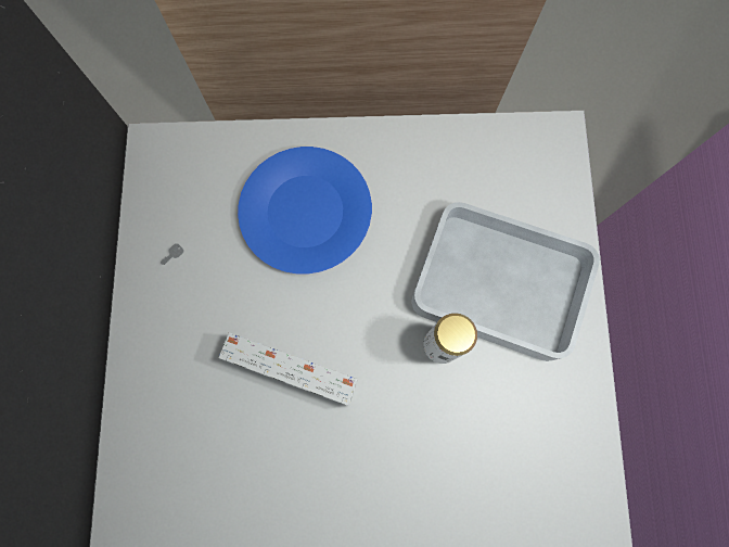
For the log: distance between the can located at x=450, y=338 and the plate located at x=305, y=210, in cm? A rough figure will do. around 32 centimetres
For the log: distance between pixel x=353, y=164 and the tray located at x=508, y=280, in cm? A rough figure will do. around 29 centimetres
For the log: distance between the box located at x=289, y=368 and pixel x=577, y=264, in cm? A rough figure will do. around 45 centimetres
